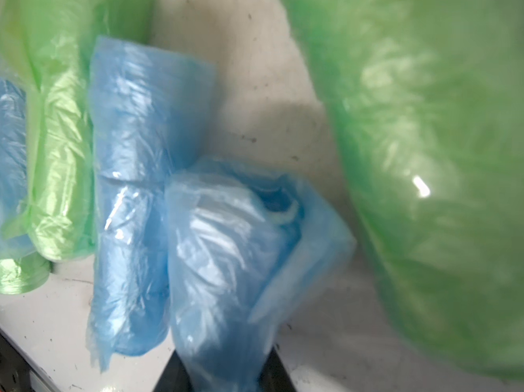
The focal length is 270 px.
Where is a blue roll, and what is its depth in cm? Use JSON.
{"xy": [152, 87], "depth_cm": 7.3}
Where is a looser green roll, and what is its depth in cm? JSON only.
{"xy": [476, 156], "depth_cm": 4.0}
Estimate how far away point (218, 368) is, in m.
0.065
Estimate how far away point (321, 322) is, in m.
0.092
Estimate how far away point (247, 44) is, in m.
0.084
